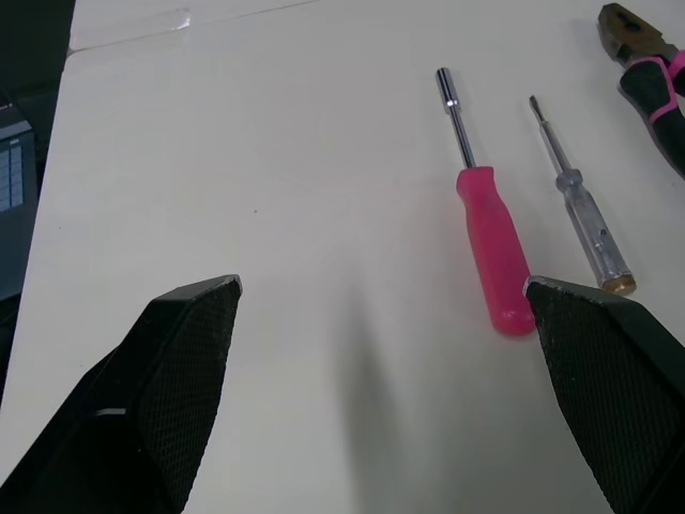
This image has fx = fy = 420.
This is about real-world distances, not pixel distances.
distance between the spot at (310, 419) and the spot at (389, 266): 0.08 m.
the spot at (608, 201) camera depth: 0.21 m.
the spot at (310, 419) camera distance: 0.17 m.
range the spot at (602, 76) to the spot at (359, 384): 0.23 m.
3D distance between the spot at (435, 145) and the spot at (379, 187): 0.04 m.
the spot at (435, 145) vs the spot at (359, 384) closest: The spot at (359, 384).
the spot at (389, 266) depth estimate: 0.20 m.
